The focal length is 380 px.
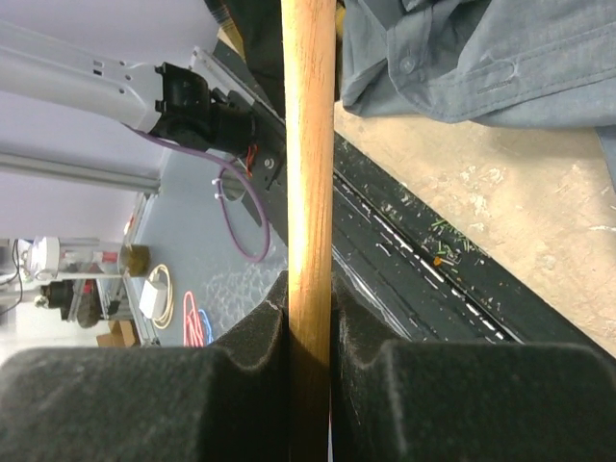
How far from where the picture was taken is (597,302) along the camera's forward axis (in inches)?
9.51

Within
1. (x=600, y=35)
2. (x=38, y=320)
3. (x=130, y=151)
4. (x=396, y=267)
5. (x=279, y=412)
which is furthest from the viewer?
(x=38, y=320)

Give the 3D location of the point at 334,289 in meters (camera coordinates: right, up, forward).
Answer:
(0.006, -0.016, 0.118)

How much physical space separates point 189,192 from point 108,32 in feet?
0.96

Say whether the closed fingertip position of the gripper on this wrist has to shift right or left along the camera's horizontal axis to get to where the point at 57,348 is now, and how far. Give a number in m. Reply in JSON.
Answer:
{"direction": "left", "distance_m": 0.023}

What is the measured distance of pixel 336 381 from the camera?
7.9 centimetres

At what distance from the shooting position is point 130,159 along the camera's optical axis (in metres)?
0.77

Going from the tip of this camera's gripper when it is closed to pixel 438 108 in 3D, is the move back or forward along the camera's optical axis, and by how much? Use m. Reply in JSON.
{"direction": "forward", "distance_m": 0.120}

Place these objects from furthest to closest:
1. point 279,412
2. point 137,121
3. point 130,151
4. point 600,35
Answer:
1. point 130,151
2. point 137,121
3. point 600,35
4. point 279,412

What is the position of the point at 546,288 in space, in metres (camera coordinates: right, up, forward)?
(0.164, -0.037, 0.264)

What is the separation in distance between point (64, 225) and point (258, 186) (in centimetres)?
70.6

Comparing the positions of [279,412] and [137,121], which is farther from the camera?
[137,121]

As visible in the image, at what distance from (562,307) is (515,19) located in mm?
188

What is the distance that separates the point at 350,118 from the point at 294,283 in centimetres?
35.3

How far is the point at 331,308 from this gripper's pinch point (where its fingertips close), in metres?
0.05

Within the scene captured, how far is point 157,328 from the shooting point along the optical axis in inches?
29.54

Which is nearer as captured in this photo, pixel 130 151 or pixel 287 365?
pixel 287 365

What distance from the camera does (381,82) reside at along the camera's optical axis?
0.36 m

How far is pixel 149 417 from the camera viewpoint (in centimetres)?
3.1

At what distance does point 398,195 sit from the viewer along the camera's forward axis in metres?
0.37

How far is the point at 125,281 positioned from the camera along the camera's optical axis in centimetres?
89.1

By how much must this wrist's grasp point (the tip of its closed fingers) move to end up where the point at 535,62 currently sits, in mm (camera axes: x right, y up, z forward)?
(139, 124, 83)

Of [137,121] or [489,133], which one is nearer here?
[489,133]

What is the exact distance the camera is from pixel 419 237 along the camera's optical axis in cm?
34.8

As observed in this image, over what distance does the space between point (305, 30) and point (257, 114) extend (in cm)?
48.8

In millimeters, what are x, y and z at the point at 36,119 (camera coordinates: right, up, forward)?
(-473, 198, 634)

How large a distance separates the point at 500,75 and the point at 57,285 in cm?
171.5
